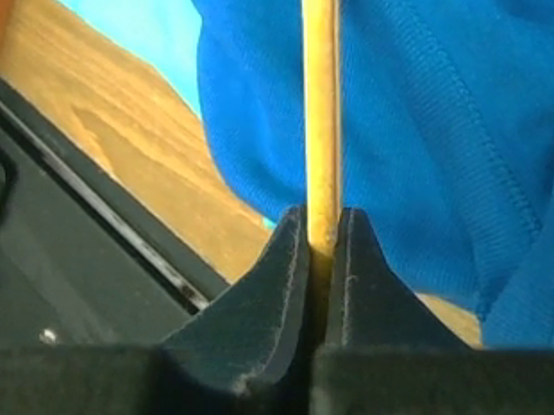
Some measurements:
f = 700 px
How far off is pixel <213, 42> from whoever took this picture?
approximately 26.3 cm

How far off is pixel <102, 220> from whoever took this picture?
approximately 40.8 cm

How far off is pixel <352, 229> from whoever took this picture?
approximately 13.0 cm

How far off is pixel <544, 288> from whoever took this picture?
approximately 16.5 cm

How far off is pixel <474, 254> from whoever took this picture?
approximately 20.5 cm

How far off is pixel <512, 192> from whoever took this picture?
approximately 19.5 cm

